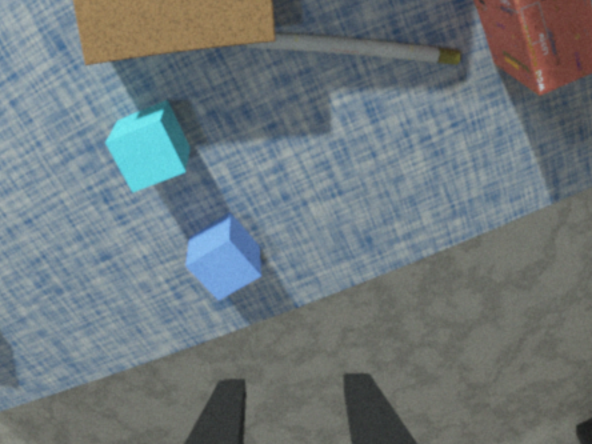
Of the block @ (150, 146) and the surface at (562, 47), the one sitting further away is the block @ (150, 146).
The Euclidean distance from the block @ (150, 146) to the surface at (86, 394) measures 127.8 cm.
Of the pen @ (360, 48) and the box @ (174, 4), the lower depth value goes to the box.
